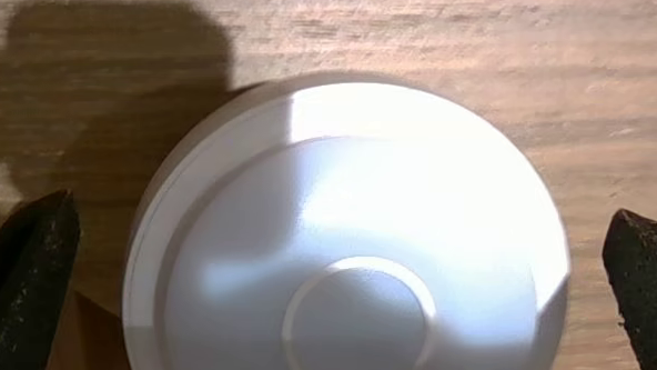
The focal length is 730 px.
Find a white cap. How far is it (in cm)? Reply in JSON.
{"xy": [347, 273], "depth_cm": 11.7}
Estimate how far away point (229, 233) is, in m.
0.12
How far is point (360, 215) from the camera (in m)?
0.12
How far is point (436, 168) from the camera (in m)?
0.12
